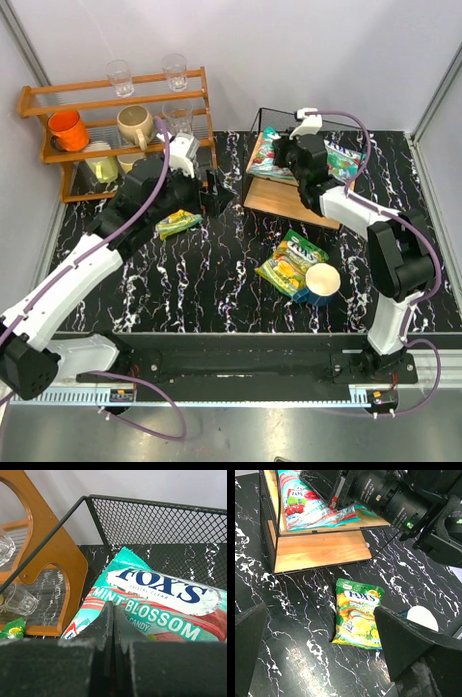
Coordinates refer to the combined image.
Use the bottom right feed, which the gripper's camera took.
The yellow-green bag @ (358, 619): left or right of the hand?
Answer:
right
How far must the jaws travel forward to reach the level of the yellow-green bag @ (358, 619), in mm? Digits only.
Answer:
143
